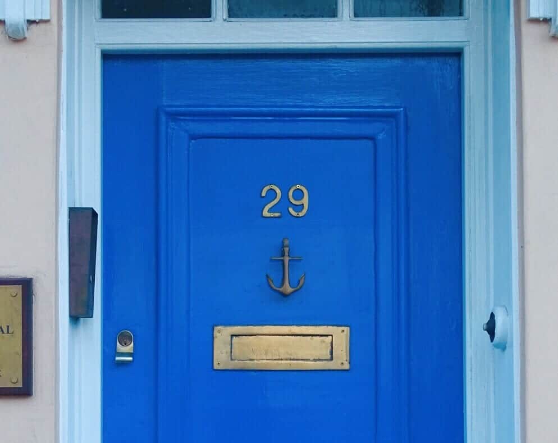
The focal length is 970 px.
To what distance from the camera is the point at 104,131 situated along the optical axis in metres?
3.08

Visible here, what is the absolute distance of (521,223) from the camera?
2699 millimetres

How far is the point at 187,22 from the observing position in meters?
3.05

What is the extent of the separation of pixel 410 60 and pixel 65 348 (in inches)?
54.7

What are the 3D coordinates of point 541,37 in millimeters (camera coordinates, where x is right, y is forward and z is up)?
(742, 2734, 521)

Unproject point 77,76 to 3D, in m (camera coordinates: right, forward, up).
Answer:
(-0.62, 2.98, 0.45)

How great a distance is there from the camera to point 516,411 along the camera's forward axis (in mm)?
2697

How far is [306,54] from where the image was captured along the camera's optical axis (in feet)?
10.2

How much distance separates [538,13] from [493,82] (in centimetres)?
30

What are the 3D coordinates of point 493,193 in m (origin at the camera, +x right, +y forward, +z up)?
(0.65, 2.94, 0.08)

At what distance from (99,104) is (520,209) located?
52.4 inches

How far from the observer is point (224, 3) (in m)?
3.06

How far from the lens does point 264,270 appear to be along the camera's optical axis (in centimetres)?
304

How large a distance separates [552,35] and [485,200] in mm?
543

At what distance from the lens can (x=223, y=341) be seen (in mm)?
3033

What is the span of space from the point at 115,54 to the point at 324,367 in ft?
3.91

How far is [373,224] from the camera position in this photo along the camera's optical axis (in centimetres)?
305

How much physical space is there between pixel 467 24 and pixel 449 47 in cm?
9
